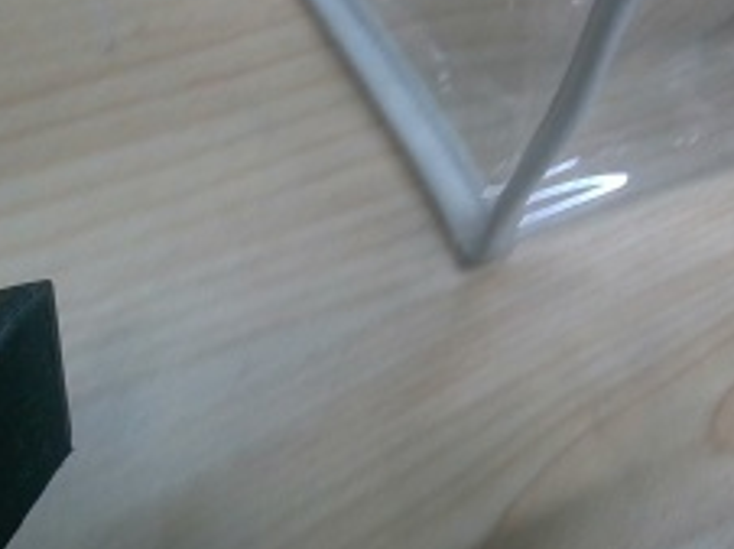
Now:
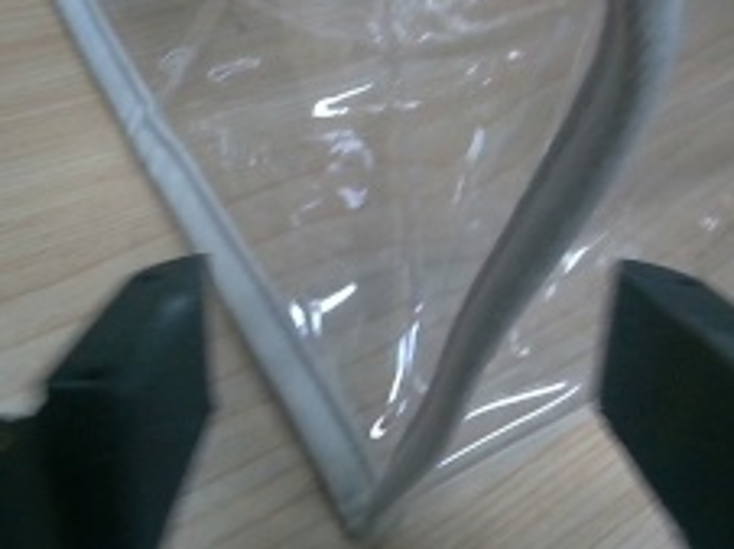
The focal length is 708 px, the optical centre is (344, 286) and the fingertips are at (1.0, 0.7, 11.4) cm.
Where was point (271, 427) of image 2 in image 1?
[393, 174]
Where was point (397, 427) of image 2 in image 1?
[504, 181]
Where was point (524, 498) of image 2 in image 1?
[625, 251]
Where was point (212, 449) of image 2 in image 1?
[334, 188]
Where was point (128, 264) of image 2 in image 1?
[267, 38]
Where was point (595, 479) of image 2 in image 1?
[692, 244]
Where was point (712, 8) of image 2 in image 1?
out of view
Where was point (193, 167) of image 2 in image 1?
out of view
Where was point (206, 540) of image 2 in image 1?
[335, 256]
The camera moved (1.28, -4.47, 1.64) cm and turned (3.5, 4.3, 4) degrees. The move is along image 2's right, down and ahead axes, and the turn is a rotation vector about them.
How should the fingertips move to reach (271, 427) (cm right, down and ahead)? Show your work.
Same point in image 1: (393, 174)
Lens distortion: small
With the camera's turn undone = (393, 174) rotated by (-3.5, -4.3, -4) degrees = (333, 217)
Disparity in y = 217 − 427 = -210 px
Pixels from centre = 217 − 286 = -69 px
Depth = (focal length × move down − pixels from centre × move ahead) ÷ disparity = (708 × (-4.47) − (-69) × 1.64) ÷ (-210) = (-3164.76 − (-113.16)) ÷ (-210) = -3051.6 ÷ (-210) = 14.5 cm
Right of the camera = (x − centre x) × depth ÷ focal length = (271 − 344) × 14.5 ÷ 708 = -1.5 cm
Down from the camera = (y − centre y) × depth ÷ focal length = (427 − 286) × 14.5 ÷ 708 = 2.9 cm
From the fingertips = (right, down, depth) − fingertips = (-1.5, 2.9, 14.5) − (1.0, 0.7, 11.4) = (-2.5, 2.2, 3.1) cm
Between the fingers? no
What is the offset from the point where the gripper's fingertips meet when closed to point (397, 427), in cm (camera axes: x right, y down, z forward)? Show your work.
Same point in image 1: (504, 181)
Lens distortion: small
With the camera's turn undone = (504, 181) rotated by (-3.5, -4.3, -4) degrees = (442, 217)
Disparity in y = 217 − 427 = -210 px
Pixels from centre = 217 − 286 = -69 px
Depth = (focal length × move down − pixels from centre × move ahead) ÷ disparity = (708 × (-4.47) − (-69) × 1.64) ÷ (-210) = (-3164.76 − (-113.16)) ÷ (-210) = -3051.6 ÷ (-210) = 14.5 cm
Right of the camera = (x − centre x) × depth ÷ focal length = (397 − 344) × 14.5 ÷ 708 = 1.1 cm
Down from the camera = (y − centre y) × depth ÷ focal length = (427 − 286) × 14.5 ÷ 708 = 2.9 cm
From the fingertips = (right, down, depth) − fingertips = (1.1, 2.9, 14.5) − (1.0, 0.7, 11.4) = (0.1, 2.2, 3.1) cm
Between the fingers? no
